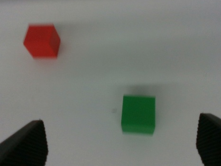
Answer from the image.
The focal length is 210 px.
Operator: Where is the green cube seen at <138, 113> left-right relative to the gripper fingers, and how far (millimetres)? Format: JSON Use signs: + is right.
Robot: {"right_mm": 30}
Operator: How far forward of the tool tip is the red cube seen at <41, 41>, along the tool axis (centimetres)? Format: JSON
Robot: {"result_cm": 28.9}
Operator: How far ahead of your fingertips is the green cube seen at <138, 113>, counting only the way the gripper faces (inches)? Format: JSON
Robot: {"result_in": 6.8}
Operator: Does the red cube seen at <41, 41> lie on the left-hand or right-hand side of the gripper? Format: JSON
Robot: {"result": "left"}
